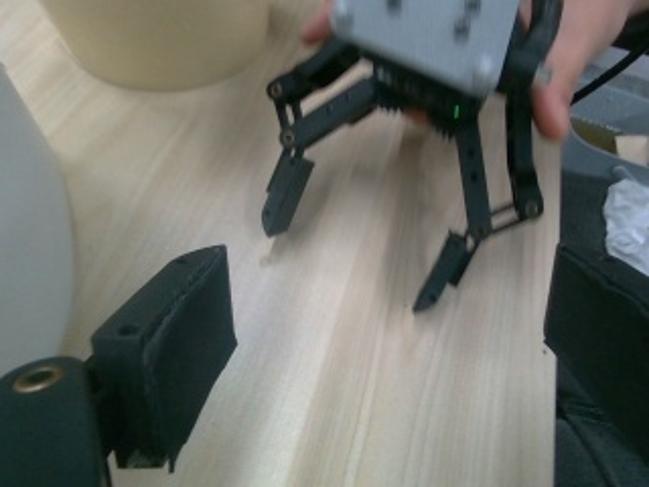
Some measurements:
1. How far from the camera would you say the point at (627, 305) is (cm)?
6.5 cm from the camera.
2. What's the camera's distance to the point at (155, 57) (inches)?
Depth: 10.0 in.
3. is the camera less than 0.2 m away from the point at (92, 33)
No.
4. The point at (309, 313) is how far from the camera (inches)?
The camera is 8.2 in from the point at (309, 313).
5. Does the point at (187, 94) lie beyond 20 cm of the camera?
Yes.
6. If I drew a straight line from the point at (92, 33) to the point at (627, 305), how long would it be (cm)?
Just about 27.9 cm.
